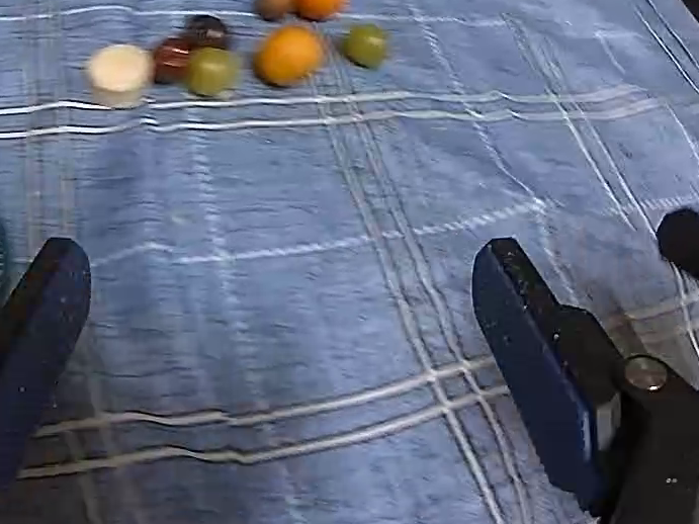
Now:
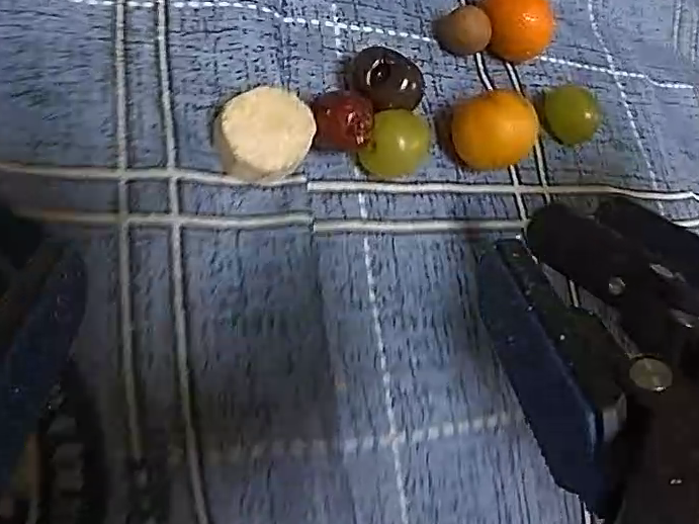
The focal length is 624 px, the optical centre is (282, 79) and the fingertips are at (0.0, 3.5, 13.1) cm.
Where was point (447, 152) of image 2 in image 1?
[258, 78]
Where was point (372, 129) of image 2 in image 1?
[188, 60]
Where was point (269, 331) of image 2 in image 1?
[125, 189]
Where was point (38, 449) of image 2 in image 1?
out of view
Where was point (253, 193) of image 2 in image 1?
[115, 112]
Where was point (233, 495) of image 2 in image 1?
[102, 288]
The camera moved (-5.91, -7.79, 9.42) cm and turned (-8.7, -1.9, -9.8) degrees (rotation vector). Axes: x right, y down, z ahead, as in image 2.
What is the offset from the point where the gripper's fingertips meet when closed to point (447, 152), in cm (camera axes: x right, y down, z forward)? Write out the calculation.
In image 1: (258, 78)
Lens distortion: small
Corrected for the turn = (258, 78) rotated by (8.7, 1.9, 9.8) degrees = (287, -19)
Shift in y = -19 - 152 = -171 px
Pixels from centre = -19 - 79 = -98 px
Depth = (focal length · move down - pixels from centre · move ahead) / shift = (624 · (-7.79) - (-98) · 9.42) / (-171) = (-4860.96 - (-923.16)) / (-171) = -3937.8 / (-171) = 23.0 cm
Right of the camera ≈ 6.3 cm
Down from the camera ≈ 2.8 cm
From the fingertips = (right, down, depth) - fingertips = (6.3, 2.8, 23.0) - (0.0, 3.5, 13.1) = (6.3, -0.7, 9.9) cm
Is that point where the fingertips would close? no
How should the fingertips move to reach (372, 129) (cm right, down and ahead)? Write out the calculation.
In image 1: (188, 60)
Lens distortion: small
Corrected for the turn = (188, 60) rotated by (8.7, 1.9, 9.8) degrees = (220, -50)
Shift in y = -50 - 129 = -179 px
Pixels from centre = -50 - 79 = -129 px
Depth = (focal length · move down - pixels from centre · move ahead) / shift = (624 · (-7.79) - (-129) · 9.42) / (-179) = (-4860.96 - (-1215.18)) / (-179) = -3645.78 / (-179) = 20.4 cm
Right of the camera = (x - centre x) · depth / focal length = (372 - 282) · 20.4 / 624 = 2.9 cm
Down from the camera = (y - centre y) · depth / focal length = (129 - 79) · 20.4 / 624 = 1.6 cm
From the fingertips = (right, down, depth) - fingertips = (2.9, 1.6, 20.4) - (0.0, 3.5, 13.1) = (2.9, -1.9, 7.3) cm
Is that point where the fingertips would close? no
